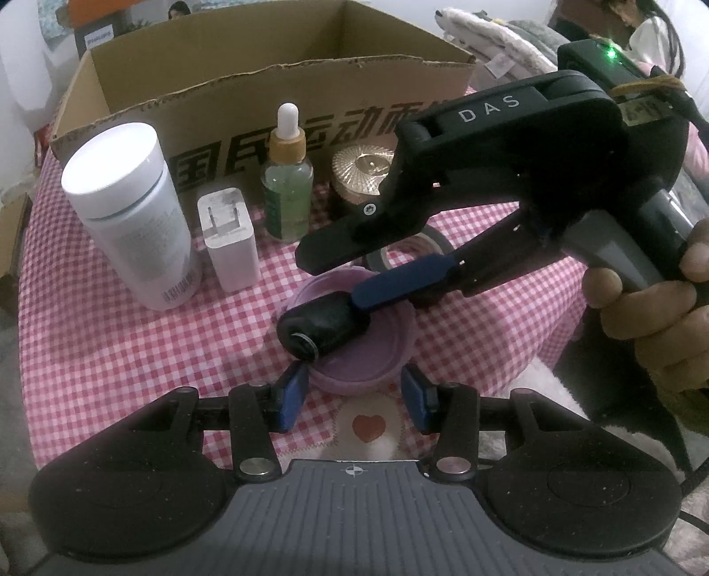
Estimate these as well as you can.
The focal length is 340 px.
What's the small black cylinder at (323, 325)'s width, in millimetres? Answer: around 28 mm
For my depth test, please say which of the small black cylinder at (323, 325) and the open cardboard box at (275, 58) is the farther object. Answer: the open cardboard box
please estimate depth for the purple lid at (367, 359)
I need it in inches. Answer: around 6.8 in
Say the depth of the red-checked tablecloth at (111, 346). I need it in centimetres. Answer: around 17.4 cm
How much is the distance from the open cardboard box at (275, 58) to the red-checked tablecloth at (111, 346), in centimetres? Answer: around 35.7 cm
